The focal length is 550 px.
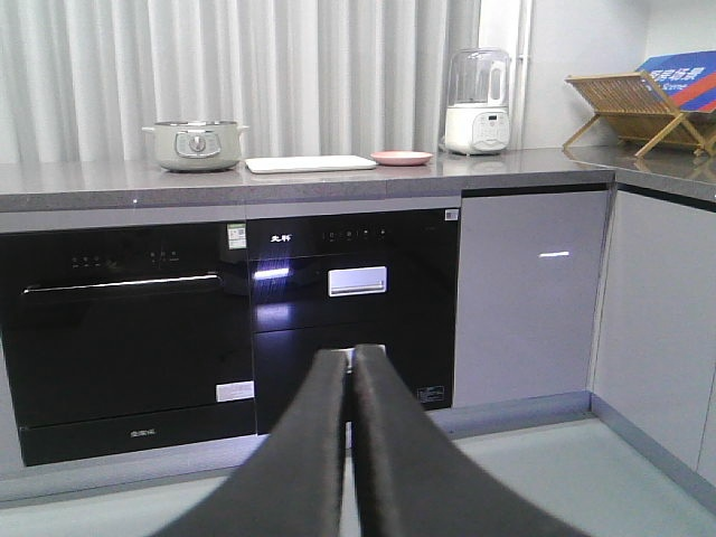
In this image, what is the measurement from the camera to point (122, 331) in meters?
1.371

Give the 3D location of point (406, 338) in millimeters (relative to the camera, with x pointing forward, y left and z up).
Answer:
(1584, -182, -268)

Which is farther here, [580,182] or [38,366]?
[580,182]

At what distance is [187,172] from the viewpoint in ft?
5.240

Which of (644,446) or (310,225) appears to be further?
(644,446)

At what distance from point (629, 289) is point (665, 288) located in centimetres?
8.3

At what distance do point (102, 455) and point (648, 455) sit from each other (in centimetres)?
151.2

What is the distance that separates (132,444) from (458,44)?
69.41 inches

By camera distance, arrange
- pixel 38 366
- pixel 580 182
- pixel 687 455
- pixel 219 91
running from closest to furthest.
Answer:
1. pixel 687 455
2. pixel 38 366
3. pixel 580 182
4. pixel 219 91

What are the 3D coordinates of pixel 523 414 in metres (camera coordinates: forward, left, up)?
(1.771, -0.574, -0.541)

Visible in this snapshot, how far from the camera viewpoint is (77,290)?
4.302ft

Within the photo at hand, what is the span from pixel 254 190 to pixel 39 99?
3.303 feet

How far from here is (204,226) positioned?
1.340 metres

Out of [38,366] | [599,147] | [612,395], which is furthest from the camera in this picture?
[599,147]

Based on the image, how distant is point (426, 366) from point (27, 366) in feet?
3.434

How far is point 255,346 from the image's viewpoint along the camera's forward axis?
4.823ft

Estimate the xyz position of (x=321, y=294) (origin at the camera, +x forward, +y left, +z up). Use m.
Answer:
(1.478, 0.059, -0.133)

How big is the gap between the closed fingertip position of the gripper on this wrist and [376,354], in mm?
12

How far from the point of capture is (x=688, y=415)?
1.298m

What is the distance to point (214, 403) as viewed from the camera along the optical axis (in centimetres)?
148.8

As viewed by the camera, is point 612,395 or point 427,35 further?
point 427,35

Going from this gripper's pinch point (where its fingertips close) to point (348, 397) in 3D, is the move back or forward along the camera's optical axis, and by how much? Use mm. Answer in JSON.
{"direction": "back", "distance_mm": 19}

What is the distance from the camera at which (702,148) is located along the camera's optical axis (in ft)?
5.933

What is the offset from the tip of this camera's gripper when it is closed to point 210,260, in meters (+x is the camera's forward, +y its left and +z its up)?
(1.254, 0.331, -0.007)

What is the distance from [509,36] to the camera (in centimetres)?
207.0

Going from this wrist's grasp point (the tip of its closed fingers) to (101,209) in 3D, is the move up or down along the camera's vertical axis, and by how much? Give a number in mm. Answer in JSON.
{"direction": "up", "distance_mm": 113}

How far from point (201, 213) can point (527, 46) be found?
1457 millimetres
